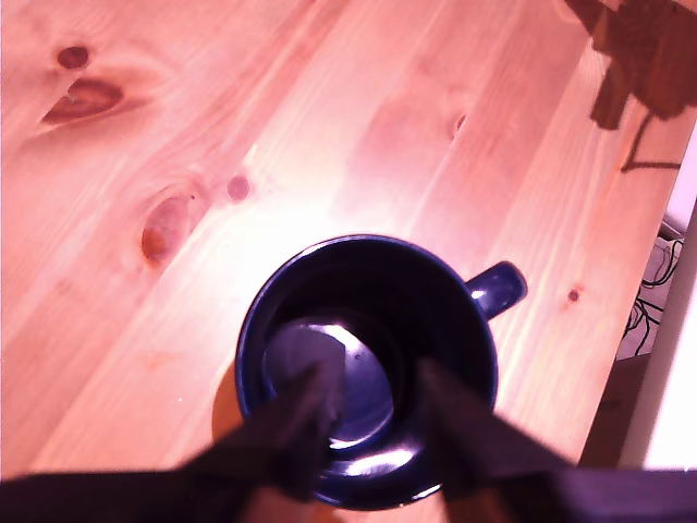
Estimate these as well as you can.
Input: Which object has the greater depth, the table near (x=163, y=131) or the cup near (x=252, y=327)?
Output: the table
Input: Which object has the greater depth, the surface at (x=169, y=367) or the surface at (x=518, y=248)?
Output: the surface at (x=518, y=248)
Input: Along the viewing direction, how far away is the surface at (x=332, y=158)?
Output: about 268 millimetres
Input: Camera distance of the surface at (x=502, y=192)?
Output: about 280 millimetres
